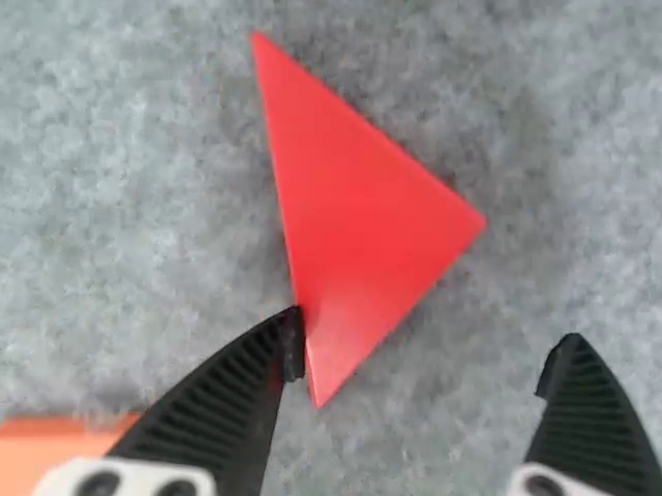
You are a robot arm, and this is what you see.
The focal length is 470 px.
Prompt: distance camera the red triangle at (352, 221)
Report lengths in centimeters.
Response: 11.0

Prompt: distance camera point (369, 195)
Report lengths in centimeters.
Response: 10.8

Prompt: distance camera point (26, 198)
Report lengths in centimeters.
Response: 12.4

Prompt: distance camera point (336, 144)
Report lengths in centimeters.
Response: 10.7

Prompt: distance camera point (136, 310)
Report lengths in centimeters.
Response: 13.2

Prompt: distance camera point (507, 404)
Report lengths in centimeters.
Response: 13.8

